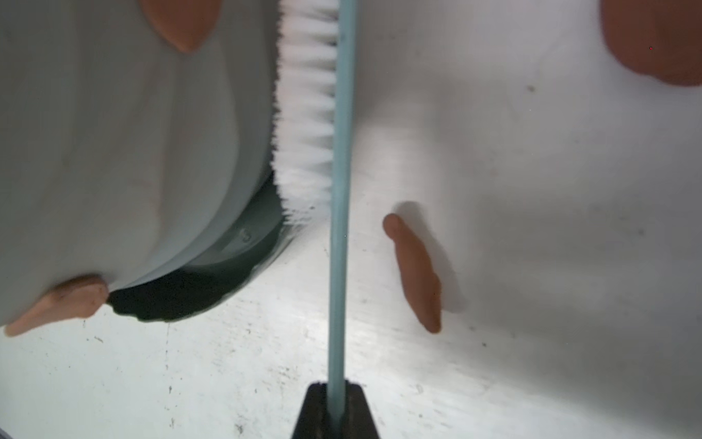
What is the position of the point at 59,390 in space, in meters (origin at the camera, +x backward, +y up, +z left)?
(-0.244, -0.118, 0.216)

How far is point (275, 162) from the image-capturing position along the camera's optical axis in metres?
0.090

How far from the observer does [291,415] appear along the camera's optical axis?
0.165m

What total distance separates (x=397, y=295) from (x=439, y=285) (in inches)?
0.68

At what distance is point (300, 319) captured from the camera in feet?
0.519

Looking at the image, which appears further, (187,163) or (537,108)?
(537,108)

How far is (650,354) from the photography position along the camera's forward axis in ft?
0.373

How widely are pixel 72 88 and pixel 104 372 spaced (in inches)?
9.05

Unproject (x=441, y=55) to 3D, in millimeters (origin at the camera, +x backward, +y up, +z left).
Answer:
(-127, 56, -32)

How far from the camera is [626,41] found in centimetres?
10.6

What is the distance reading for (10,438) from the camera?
0.916 ft

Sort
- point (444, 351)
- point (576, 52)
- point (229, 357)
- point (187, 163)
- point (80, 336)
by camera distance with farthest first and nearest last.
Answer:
1. point (80, 336)
2. point (229, 357)
3. point (444, 351)
4. point (576, 52)
5. point (187, 163)

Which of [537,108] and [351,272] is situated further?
[351,272]

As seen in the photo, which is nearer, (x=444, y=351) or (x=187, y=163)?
(x=187, y=163)

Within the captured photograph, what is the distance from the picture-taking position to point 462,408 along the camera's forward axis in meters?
0.135

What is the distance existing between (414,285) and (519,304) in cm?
3.5

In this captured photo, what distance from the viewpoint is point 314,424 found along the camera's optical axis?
0.079 meters

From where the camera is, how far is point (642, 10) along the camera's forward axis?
0.102m

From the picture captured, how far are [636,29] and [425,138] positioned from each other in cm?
6.4

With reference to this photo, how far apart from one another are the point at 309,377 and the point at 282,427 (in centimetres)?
3.1

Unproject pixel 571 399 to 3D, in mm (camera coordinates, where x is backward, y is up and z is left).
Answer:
(-122, -55, -72)

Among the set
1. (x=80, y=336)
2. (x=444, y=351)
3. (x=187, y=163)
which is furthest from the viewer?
(x=80, y=336)

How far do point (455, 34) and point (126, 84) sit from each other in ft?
0.354
